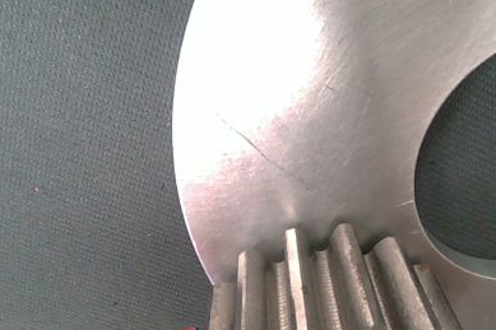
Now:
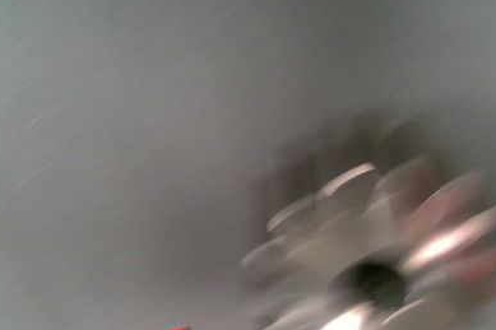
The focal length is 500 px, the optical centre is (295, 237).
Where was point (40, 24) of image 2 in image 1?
out of view
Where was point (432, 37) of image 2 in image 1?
[9, 311]
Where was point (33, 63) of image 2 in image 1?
out of view
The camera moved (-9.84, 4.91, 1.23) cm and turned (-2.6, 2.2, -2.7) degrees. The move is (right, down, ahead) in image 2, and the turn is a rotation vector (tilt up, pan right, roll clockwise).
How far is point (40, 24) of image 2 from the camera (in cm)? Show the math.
Same point in image 1: out of view, so can't triangulate
Estimated depth ≈ 9.5 cm
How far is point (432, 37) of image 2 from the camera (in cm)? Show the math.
Same point in image 1: (9, 311)
Lens distortion: small
With the camera's turn undone = (9, 311) rotated by (2.6, -2.2, 2.7) degrees = (-18, 275)
Shift in x = -18 - 432 = -450 px
Pixels from centre = -18 - 295 = -313 px
Depth = (focal length × move right - pixels from centre × move ahead) / shift = (500 × (-9.84) - (-313) × 1.23) / (-450) = (-4920 - (-384.99)) / (-450) = -4535.01 / (-450) = 10.1 cm
